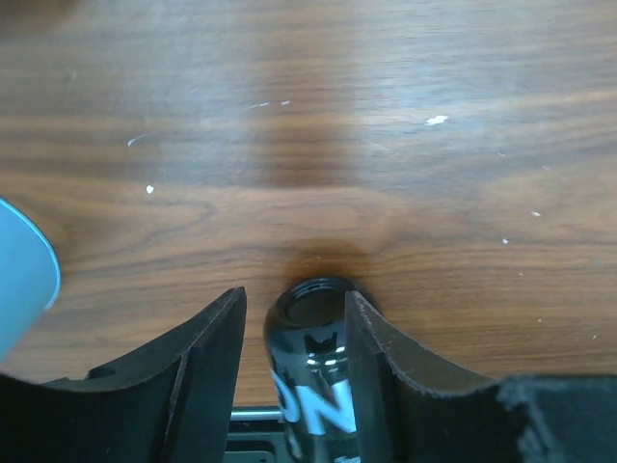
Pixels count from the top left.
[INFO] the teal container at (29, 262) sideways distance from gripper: Left: 147 mm
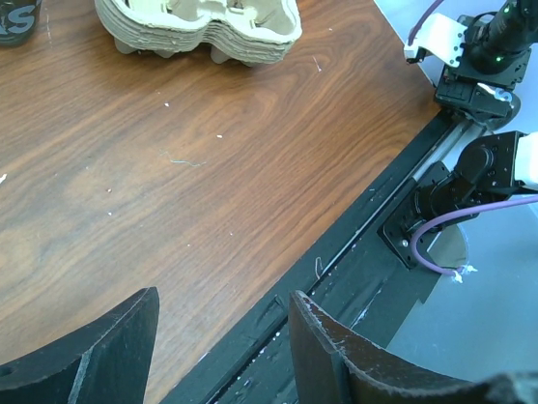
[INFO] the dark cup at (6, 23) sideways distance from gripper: Left: 183 mm
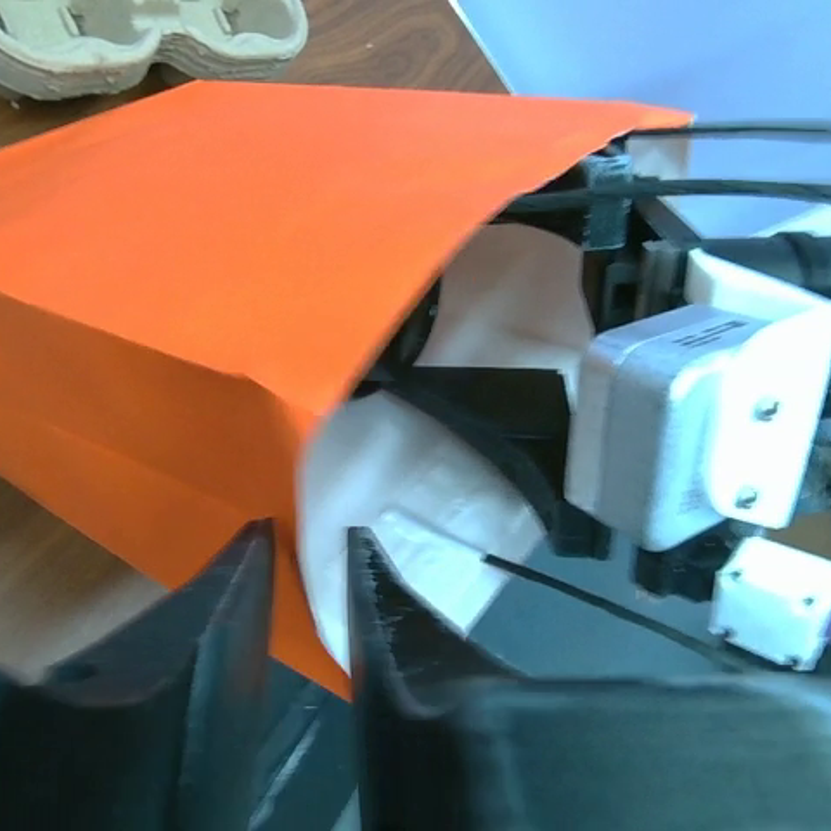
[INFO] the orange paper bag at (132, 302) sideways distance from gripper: Left: 40 mm
